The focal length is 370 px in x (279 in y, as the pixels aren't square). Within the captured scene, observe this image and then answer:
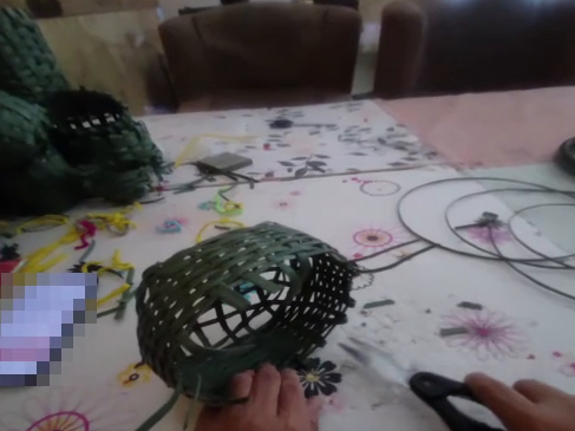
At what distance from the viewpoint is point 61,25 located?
60.81 inches

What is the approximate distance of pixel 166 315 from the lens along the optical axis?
203 mm

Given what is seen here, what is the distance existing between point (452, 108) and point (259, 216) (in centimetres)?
78.1

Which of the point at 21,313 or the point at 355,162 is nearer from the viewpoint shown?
the point at 21,313

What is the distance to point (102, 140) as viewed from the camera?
675 mm

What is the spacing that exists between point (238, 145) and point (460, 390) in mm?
772

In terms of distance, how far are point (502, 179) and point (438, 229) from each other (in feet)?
0.78

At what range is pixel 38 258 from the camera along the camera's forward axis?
0.50 metres

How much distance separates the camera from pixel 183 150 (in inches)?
33.37

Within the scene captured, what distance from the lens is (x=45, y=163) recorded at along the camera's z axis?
0.58m

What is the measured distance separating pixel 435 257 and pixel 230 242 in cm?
29.3

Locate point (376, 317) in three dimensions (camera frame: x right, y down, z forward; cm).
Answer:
(9.2, 13.9, 35.7)

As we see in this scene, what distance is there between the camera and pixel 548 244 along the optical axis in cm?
44.6

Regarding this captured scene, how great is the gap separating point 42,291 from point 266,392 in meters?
0.29

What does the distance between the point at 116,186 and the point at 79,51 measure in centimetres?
135.1

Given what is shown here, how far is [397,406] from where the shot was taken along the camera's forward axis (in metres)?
0.26

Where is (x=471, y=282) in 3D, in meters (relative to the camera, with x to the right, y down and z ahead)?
(0.205, 0.097, 0.390)

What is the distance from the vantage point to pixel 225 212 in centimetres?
58.2

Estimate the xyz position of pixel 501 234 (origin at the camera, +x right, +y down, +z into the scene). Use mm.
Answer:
(280, 33, 474)
